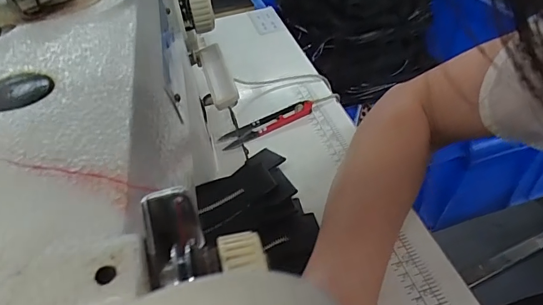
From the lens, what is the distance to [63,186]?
0.10 meters

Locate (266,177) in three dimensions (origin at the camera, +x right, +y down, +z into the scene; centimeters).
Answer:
(-0.4, 2.1, 36.3)

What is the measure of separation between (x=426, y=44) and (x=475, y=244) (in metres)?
0.58

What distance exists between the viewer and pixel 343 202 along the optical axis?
0.31 metres

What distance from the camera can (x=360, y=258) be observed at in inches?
10.88

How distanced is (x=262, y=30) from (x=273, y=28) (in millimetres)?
20

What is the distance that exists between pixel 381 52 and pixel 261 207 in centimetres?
55.9

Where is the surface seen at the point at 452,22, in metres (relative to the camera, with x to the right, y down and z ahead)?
(0.354, -0.255, 0.856)

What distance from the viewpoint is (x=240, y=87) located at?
1.607 ft

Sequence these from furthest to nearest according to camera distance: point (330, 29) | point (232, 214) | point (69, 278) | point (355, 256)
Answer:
point (330, 29) → point (232, 214) → point (355, 256) → point (69, 278)

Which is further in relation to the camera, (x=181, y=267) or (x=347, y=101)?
(x=347, y=101)

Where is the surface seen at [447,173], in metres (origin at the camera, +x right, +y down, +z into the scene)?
(0.209, 0.025, 0.519)

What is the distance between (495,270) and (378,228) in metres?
0.85

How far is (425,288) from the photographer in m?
0.30

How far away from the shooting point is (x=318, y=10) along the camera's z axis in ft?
2.47

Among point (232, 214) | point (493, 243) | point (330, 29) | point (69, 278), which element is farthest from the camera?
point (493, 243)

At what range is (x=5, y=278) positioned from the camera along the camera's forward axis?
3.12 inches

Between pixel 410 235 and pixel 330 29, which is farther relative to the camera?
pixel 330 29

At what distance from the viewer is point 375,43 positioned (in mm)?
792

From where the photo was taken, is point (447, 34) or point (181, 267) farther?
point (447, 34)

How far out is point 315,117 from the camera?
0.46 meters

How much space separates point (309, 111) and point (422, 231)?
0.18m

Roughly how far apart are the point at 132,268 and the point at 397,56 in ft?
2.71
